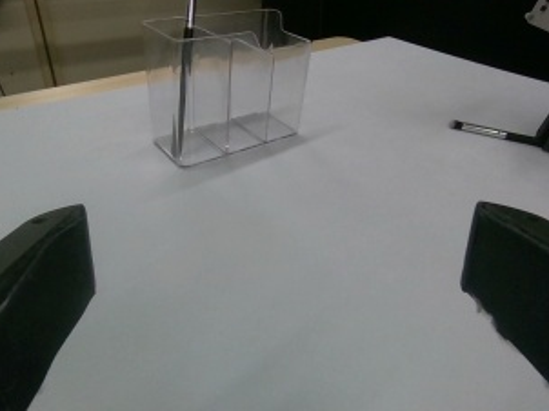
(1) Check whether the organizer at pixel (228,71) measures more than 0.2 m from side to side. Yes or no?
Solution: No
